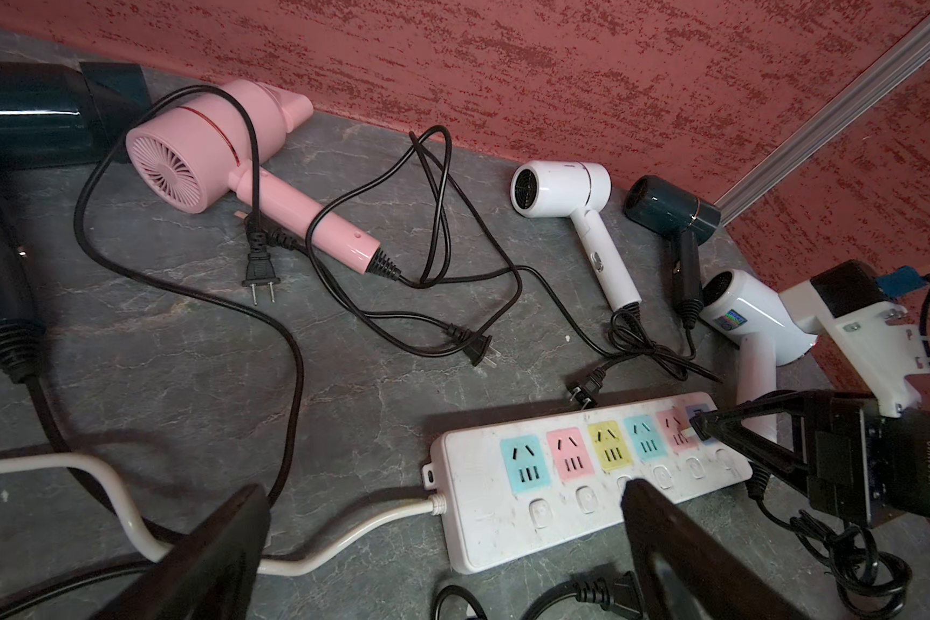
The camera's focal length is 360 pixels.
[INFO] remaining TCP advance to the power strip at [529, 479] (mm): 112
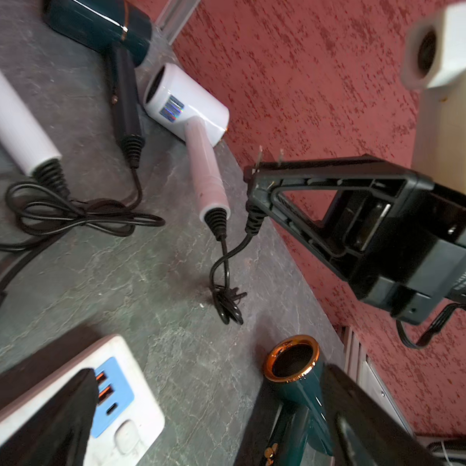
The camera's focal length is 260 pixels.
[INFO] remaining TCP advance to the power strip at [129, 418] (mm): 48
